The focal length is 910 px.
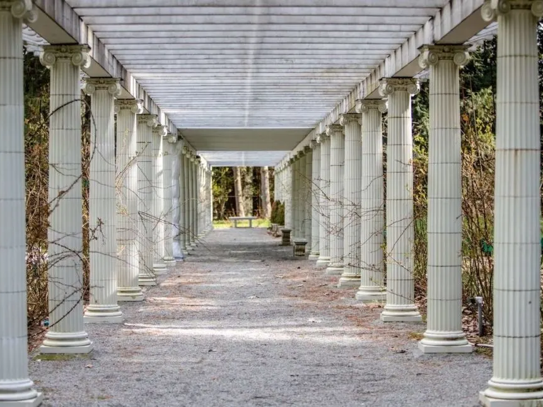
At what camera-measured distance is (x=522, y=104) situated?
8901 millimetres

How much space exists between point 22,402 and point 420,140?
11227 millimetres

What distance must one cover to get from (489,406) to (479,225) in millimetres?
5293

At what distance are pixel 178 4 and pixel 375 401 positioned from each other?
5563 mm

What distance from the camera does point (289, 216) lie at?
4405 centimetres

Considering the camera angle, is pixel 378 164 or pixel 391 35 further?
pixel 378 164

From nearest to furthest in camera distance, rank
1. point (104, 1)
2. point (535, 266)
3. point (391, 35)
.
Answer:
point (535, 266) → point (104, 1) → point (391, 35)

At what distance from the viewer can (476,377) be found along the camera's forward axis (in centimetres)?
1068

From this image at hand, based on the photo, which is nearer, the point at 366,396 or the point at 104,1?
the point at 366,396

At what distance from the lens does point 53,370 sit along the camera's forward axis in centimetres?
1117

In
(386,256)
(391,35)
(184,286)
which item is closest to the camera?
(391,35)

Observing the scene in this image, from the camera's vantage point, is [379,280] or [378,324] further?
[379,280]

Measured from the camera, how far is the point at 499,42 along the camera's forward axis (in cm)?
907

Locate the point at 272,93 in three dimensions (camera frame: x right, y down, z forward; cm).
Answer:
(1, -255, 2100)

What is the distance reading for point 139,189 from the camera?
2047 cm

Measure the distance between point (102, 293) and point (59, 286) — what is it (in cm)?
357

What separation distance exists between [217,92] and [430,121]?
29.5 feet

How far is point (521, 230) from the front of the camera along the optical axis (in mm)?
8924

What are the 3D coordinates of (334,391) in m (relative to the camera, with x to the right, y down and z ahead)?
(0.70, 2.09, 10.08)

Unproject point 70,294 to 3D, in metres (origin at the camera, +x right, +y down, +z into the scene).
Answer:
(-2.64, 1.20, 11.86)

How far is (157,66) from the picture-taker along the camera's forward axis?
16.8 metres

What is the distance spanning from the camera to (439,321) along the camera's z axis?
12305 mm

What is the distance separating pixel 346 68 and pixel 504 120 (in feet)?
28.0
